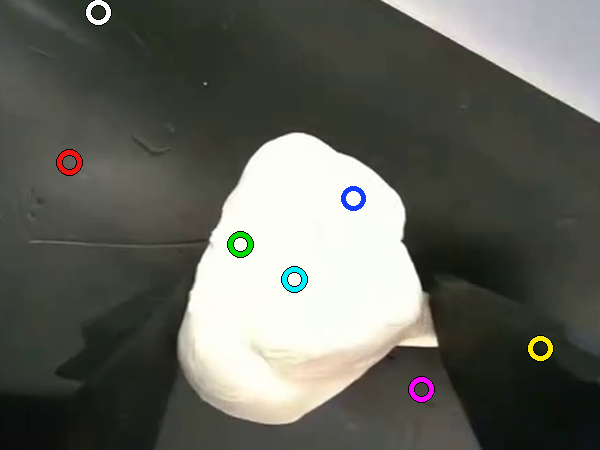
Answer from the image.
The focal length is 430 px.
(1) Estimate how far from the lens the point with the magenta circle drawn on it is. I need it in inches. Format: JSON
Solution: {"value_in": 5.0}
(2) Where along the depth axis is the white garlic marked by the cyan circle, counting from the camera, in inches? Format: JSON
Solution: {"value_in": 3.7}
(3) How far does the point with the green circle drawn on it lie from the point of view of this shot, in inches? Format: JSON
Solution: {"value_in": 3.9}
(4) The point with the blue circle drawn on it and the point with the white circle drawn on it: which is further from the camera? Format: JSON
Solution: {"value": "point with the white circle drawn on it"}
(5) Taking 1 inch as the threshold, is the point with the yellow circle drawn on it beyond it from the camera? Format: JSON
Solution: {"value": true}
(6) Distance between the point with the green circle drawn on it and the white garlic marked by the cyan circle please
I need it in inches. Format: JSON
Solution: {"value_in": 0.6}
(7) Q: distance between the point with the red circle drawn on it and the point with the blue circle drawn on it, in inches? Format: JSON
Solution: {"value_in": 3.6}
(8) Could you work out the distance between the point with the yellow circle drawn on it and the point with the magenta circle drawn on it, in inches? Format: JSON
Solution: {"value_in": 2.5}
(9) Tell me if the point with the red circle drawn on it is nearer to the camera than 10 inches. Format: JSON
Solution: {"value": true}
